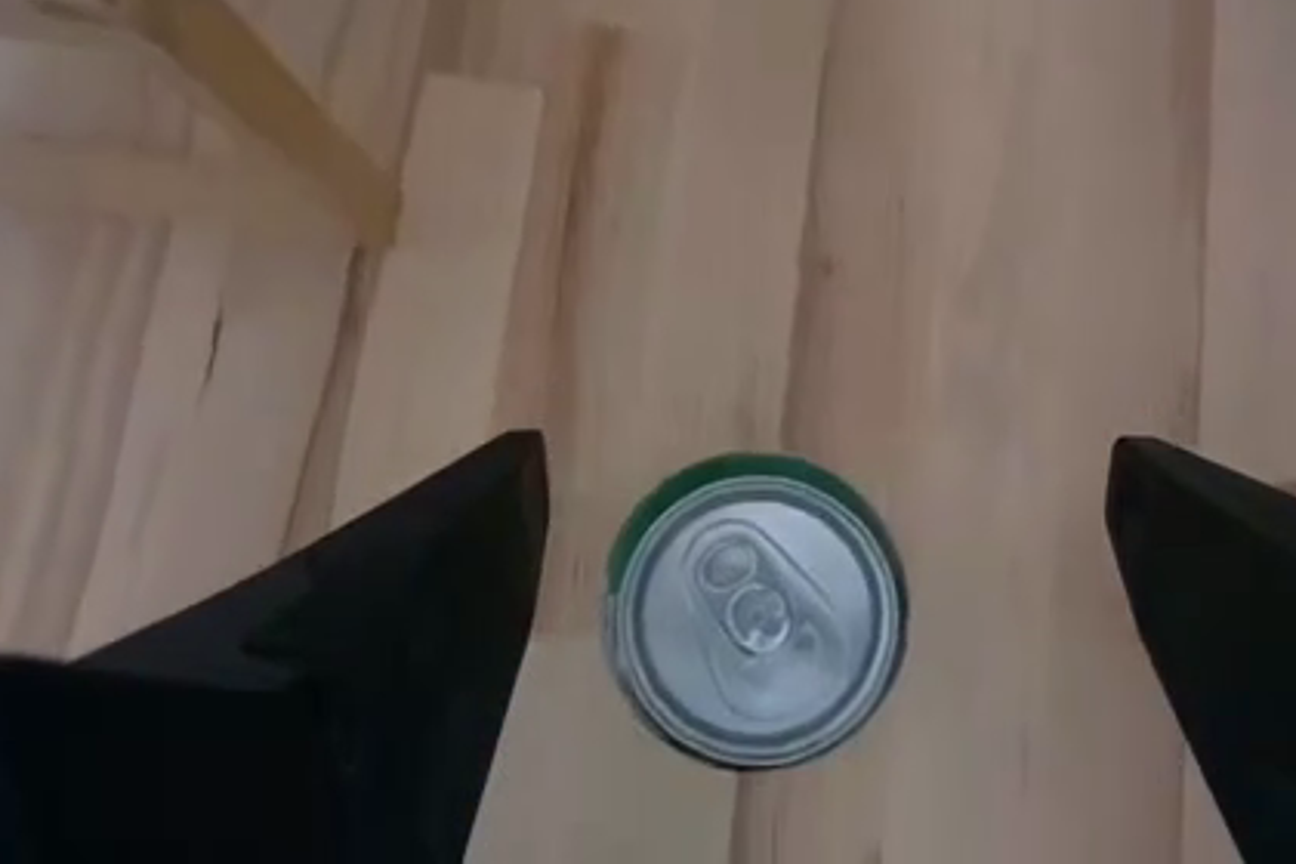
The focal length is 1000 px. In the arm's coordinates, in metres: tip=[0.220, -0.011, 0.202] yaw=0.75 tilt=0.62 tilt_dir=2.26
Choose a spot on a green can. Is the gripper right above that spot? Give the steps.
Green can: pixel (757, 612)
Going straight down, the gripper lands at: (795, 540)
Offset right in the image ≈ -0.007 m
Offset up in the image ≈ -0.014 m
Image right, in the arm's axes = (cos(yaw), sin(yaw)) = (cos(0.75), sin(0.75)) = (0.732, 0.682)
Image up, in the arm's axes = (-sin(yaw), cos(yaw)) = (-0.682, 0.732)
Move = offset right * image right + offset up * image up = -0.007 * (0.732, 0.682) + (-0.014) * (-0.682, 0.732) = (0.004, -0.015) m
New position = tip + move = (0.220, -0.011) + (0.004, -0.015) = (0.224, -0.026) m
Length of the move = sqrt(0.004^2 + (-0.015)^2) = 0.016 m
Lined up (within 0.02 m)? 0.016 < 0.02, so yes
